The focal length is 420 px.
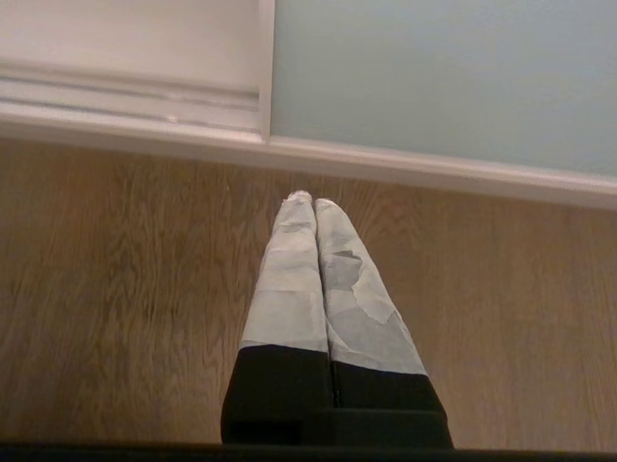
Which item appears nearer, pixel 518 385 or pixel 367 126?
pixel 367 126

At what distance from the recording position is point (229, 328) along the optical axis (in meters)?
0.654

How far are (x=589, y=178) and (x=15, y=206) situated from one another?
0.961 metres

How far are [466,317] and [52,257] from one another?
0.697 m

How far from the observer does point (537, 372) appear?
710mm

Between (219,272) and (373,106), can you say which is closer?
(373,106)

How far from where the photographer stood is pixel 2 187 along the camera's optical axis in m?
0.670

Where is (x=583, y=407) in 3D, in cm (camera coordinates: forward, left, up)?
(70.6, -44.3, -28.6)

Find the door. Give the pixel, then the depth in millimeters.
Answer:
(470,77), 508 millimeters

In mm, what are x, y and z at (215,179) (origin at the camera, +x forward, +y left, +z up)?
(722, 165, 90)

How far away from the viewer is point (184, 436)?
0.601m

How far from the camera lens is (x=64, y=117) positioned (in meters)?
0.650

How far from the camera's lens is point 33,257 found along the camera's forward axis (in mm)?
644

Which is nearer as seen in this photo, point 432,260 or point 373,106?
point 373,106

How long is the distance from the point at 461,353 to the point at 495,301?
112 mm

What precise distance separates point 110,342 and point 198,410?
174 millimetres

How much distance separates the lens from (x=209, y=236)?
0.692 metres

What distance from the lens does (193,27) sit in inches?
28.23
